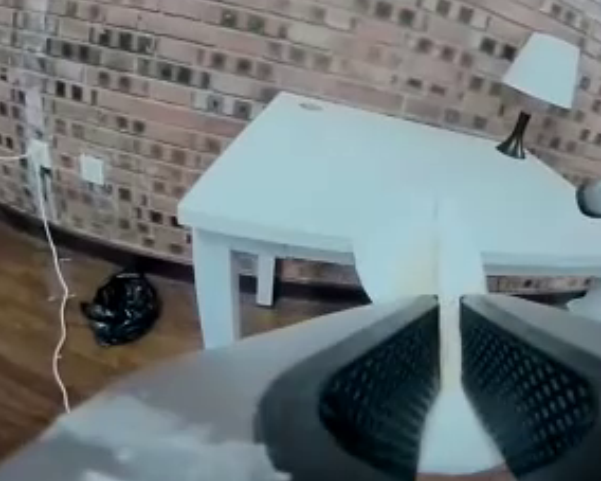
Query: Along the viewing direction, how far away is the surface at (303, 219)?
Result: About 412 millimetres from the camera.
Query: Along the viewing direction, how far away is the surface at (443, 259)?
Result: About 125 millimetres from the camera.
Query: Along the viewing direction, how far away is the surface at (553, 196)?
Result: About 554 millimetres from the camera.
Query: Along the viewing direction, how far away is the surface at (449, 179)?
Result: About 562 millimetres from the camera.
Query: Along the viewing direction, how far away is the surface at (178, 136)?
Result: About 998 millimetres from the camera.
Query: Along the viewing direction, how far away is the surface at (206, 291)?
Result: About 503 millimetres from the camera.
